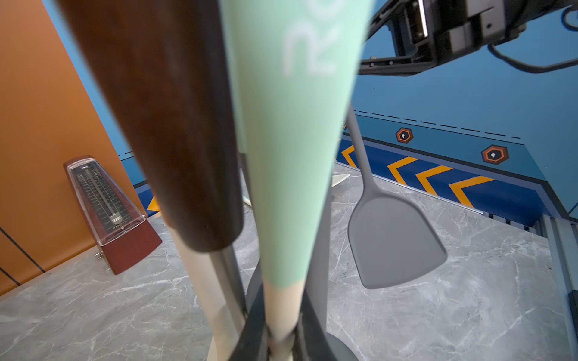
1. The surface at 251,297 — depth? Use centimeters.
Somewhere near 24.8 centimeters.
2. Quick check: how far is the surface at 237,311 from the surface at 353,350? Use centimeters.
Looks like 29.1 centimeters.
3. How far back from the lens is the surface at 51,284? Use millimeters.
It's about 376 millimeters away.
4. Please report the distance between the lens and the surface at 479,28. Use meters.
Approximately 0.145 meters.
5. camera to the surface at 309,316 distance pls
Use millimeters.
It's about 72 millimeters away.
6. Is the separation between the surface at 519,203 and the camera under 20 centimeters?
No
